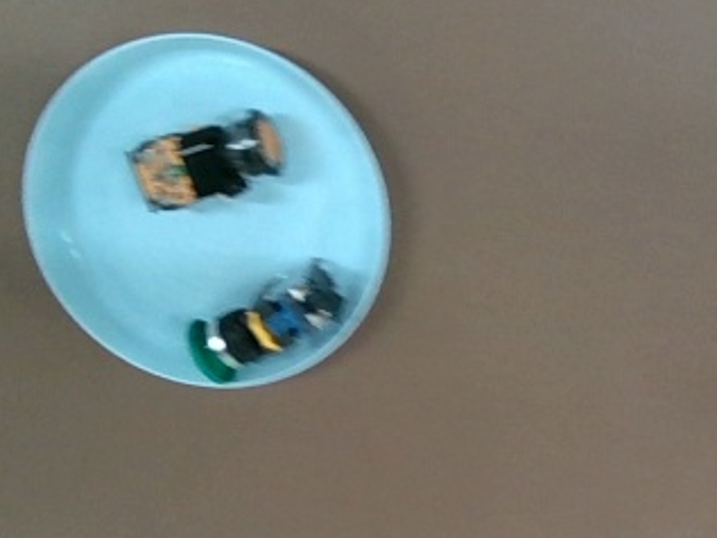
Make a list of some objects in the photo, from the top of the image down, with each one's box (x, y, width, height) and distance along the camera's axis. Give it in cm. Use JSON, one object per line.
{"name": "light blue plate", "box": [23, 34, 366, 353], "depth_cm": 47.5}
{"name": "small toy figure", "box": [129, 111, 156, 99], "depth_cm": 42.9}
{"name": "small toy figure", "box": [188, 260, 156, 124], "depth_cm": 44.6}

